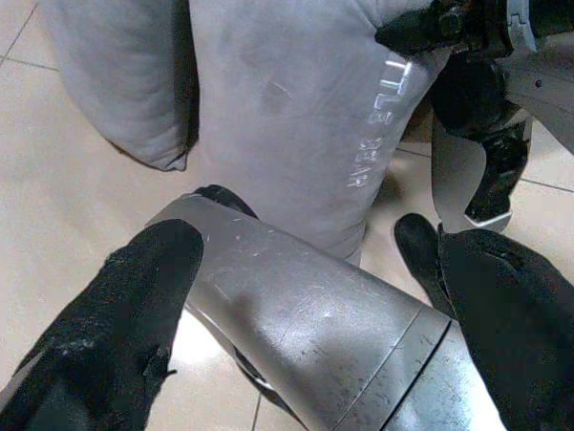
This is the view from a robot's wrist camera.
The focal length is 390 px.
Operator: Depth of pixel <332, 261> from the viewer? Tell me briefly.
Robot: I'd estimate 0.196 m.
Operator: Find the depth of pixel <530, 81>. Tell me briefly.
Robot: 0.336 m.
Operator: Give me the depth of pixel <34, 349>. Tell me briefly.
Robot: Close to 0.059 m.
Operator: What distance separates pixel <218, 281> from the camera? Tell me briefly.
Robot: Somewhere near 0.213 m.
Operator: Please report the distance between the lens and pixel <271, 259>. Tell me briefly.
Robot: Roughly 0.207 m.
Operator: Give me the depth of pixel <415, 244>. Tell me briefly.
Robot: Looks like 0.662 m.
